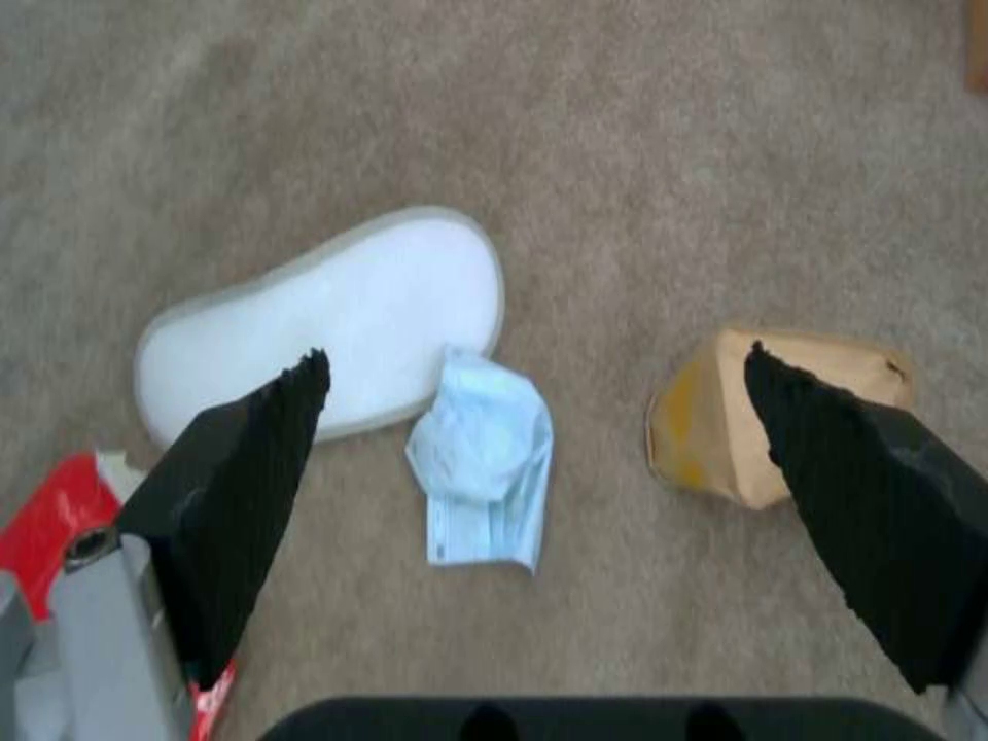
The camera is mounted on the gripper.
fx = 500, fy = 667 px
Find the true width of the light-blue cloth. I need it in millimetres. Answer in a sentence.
I'd say 102 millimeters.
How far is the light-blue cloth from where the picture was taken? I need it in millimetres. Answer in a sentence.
I'd estimate 339 millimeters.
